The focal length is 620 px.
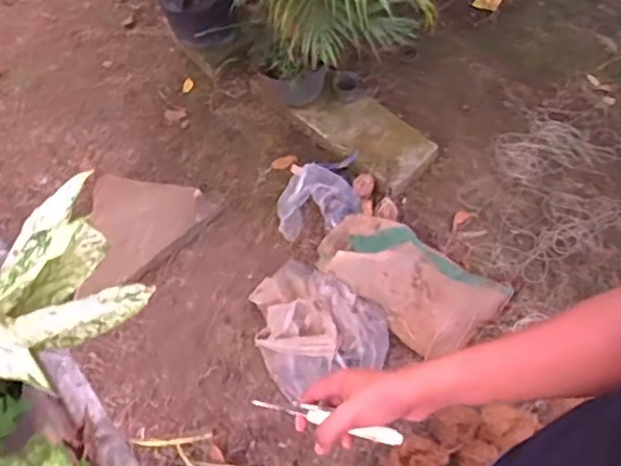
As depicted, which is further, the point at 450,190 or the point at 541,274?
the point at 450,190

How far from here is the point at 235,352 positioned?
5.478ft

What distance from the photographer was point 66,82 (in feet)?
7.053

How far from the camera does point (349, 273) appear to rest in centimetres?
161.5

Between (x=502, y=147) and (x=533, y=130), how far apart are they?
121 millimetres

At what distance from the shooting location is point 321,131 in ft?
6.246

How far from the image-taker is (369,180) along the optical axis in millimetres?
1772

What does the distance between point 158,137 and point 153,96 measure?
154 mm

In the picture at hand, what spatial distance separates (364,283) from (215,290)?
17.49 inches

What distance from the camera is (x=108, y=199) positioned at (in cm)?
183.1

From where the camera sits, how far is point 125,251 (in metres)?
1.814

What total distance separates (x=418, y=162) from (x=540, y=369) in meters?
1.266

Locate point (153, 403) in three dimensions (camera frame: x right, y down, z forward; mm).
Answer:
(-398, 432, 1572)

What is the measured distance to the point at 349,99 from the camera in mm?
1910

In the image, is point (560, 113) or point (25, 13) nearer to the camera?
point (560, 113)

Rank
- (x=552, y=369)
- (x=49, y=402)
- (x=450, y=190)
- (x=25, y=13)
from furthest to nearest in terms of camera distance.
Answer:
(x=25, y=13), (x=450, y=190), (x=49, y=402), (x=552, y=369)

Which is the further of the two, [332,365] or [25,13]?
[25,13]

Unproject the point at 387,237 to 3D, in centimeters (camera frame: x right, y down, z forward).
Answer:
(21.3, 1.4, 169.3)

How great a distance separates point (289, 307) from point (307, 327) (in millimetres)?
115

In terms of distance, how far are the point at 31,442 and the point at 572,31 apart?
6.601ft

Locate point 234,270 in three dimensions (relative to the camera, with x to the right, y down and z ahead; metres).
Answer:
(-0.221, 0.110, 1.808)

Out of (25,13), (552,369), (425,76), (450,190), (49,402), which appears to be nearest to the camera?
(552,369)

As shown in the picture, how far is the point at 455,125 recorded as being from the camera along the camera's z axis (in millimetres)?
1933
